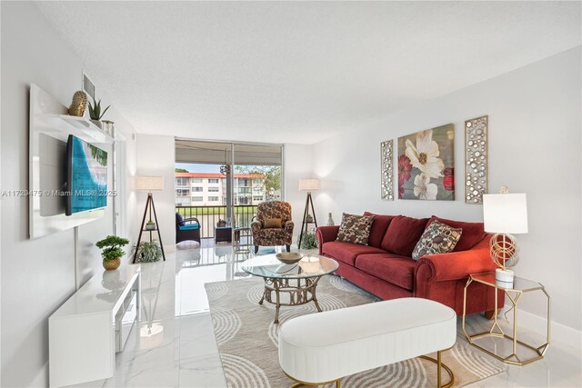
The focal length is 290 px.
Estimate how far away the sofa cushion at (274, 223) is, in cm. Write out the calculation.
Edge pixels: (264, 223), (282, 223)
Actual span ≈ 37.3 cm
Span in pixels = 282 − 264 = 18 px
Distance from the camera = focal length × actual span / span in pixels = 290 × 37.3 / 18 = 600.9 cm
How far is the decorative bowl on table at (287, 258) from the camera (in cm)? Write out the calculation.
Edge pixels: (275, 256), (302, 256)
Actual span ≈ 30.5 cm
Span in pixels = 302 − 275 = 27 px
Distance from the camera = focal length × actual span / span in pixels = 290 × 30.5 / 27 = 327.6 cm
